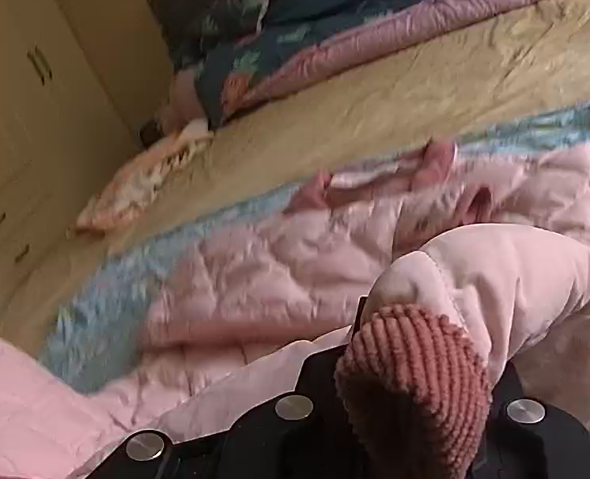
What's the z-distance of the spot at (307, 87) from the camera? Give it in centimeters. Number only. 140.9
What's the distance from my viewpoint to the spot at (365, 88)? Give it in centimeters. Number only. 111.9
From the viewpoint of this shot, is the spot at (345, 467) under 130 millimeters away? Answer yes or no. yes
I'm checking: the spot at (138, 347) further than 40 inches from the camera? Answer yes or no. no
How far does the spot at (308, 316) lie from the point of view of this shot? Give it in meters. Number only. 0.426
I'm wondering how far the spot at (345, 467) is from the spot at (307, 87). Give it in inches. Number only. 56.1
